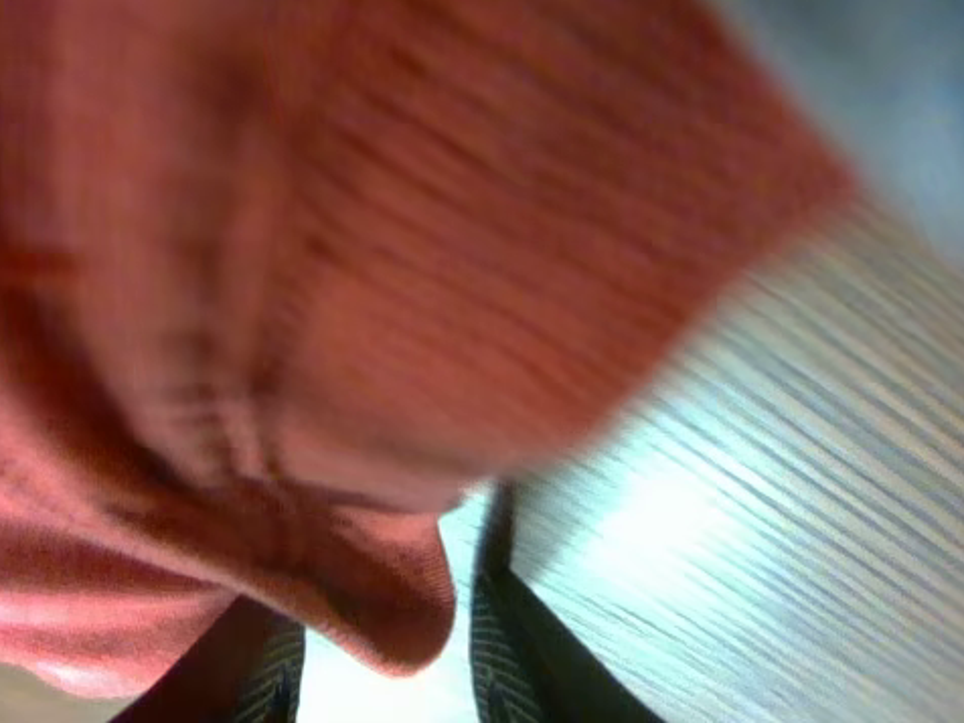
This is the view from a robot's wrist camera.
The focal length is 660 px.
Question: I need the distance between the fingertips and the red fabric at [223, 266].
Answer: About 52 mm

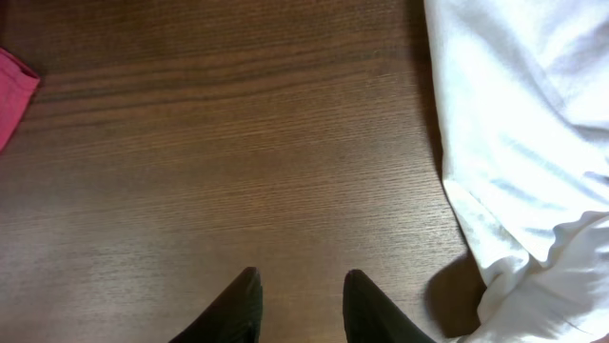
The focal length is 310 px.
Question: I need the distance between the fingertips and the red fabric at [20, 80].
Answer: About 243 mm

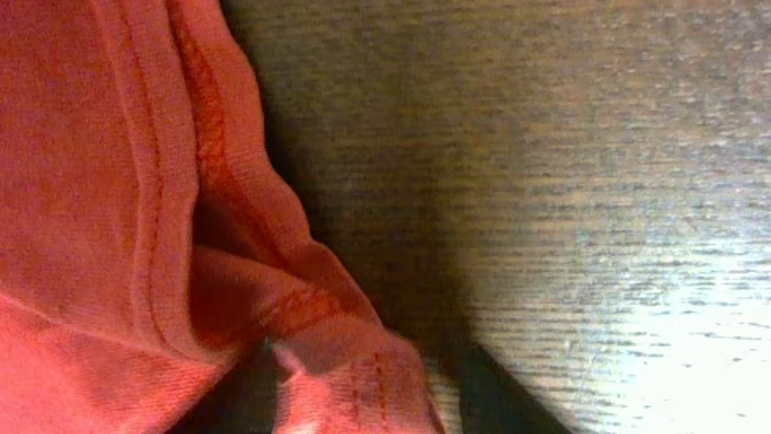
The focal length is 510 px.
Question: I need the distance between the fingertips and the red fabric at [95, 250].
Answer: About 58 mm

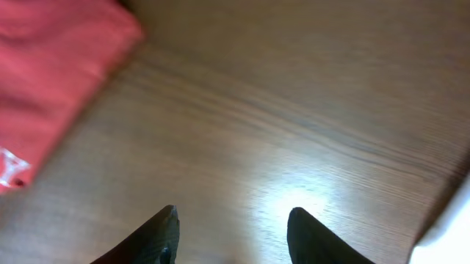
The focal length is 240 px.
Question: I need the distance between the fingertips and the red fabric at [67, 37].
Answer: About 219 mm

